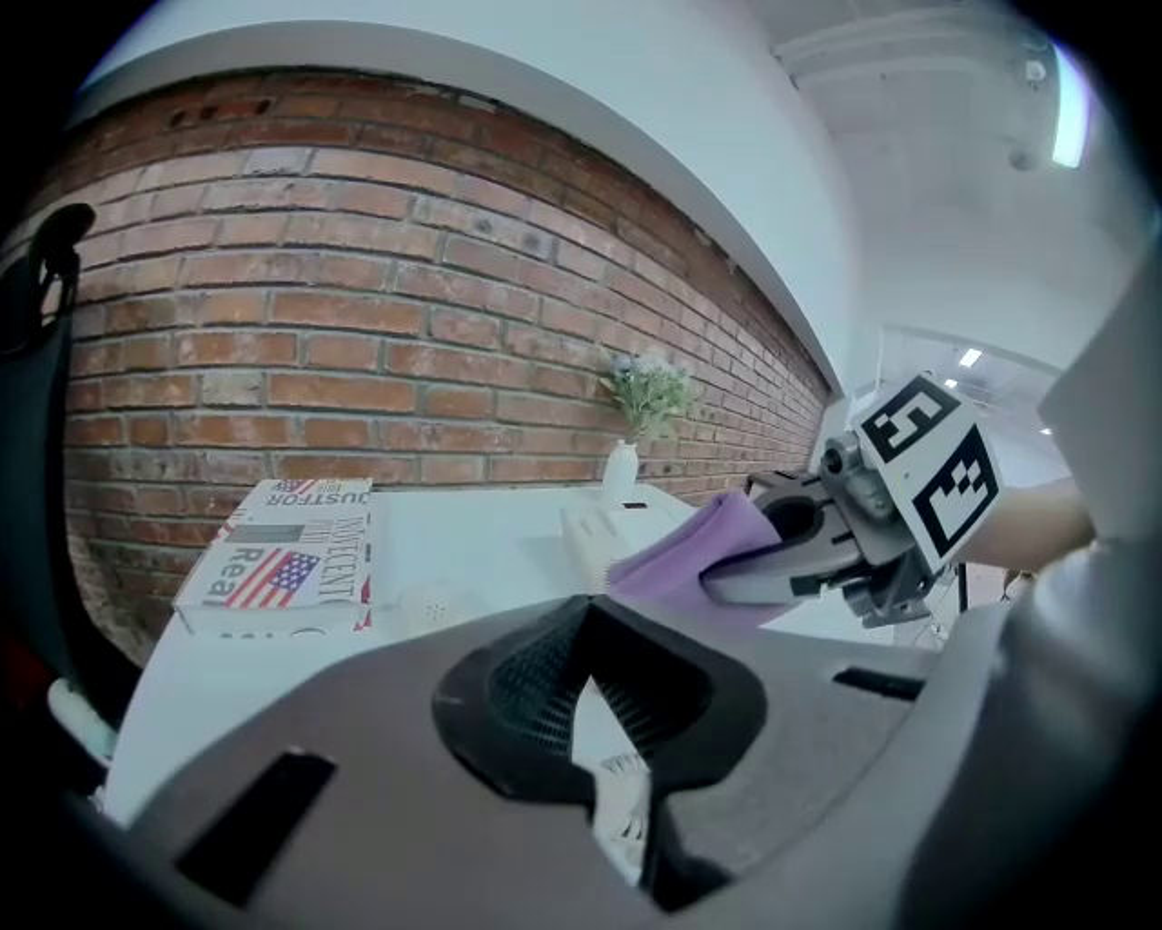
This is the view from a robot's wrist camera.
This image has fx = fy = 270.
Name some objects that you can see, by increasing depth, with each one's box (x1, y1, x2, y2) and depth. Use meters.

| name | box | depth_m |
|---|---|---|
| white tissue box | [561, 505, 683, 594] | 0.293 |
| white flower vase | [601, 440, 639, 509] | 0.518 |
| black chair | [744, 470, 806, 498] | 1.132 |

